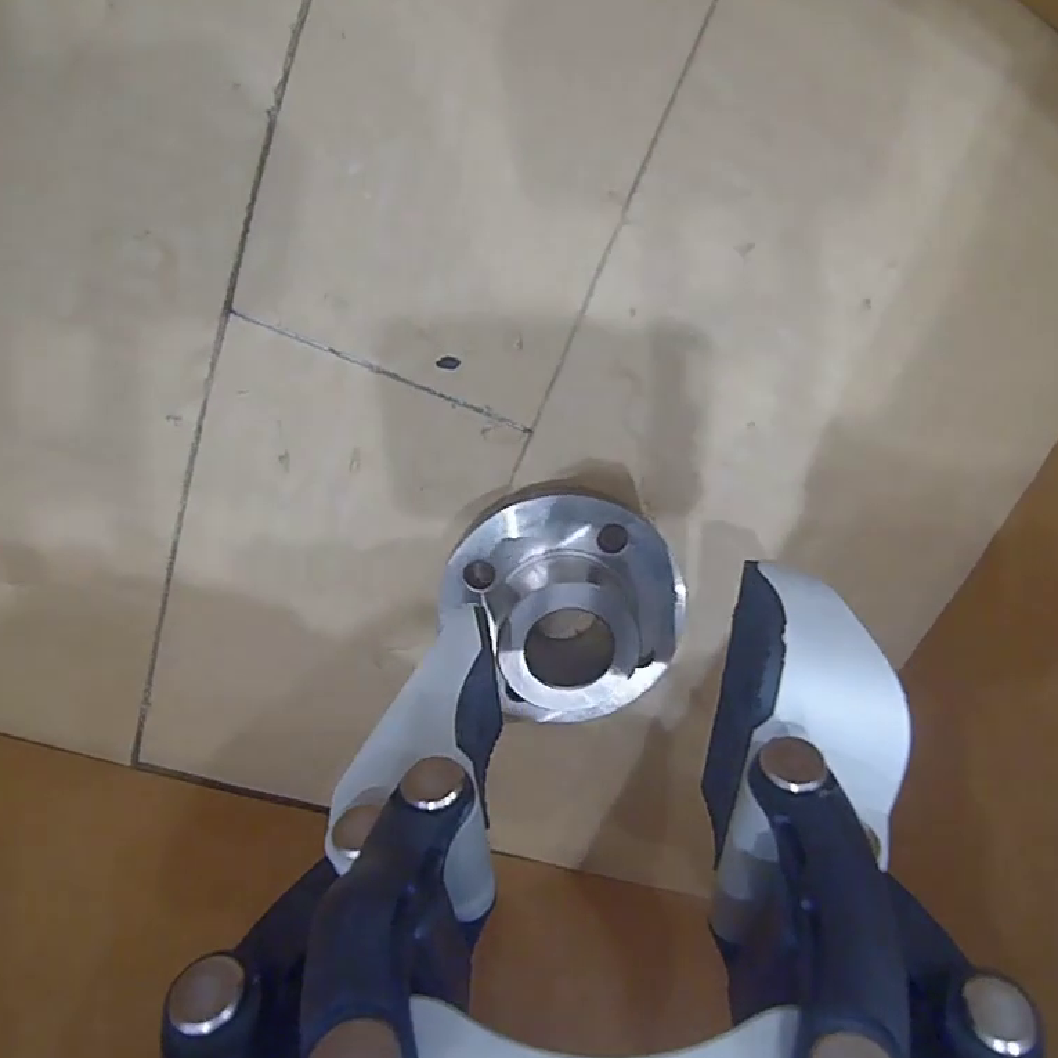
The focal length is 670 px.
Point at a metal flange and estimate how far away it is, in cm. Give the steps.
Location: (569, 602)
Edge pixels: (490, 511), (640, 694)
Size in the image = √((640 − 490)² + (694 − 511)²) = 237 px
Real size ≈ 5.3 cm
Depth = focal length × real size ÷ size in the image = 670 × 5.3 ÷ 237 = 15.0 cm
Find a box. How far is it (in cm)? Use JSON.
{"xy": [38, 263], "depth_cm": 11.6}
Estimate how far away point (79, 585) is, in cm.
14.1
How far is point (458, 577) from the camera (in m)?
0.14
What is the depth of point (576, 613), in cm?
15.3
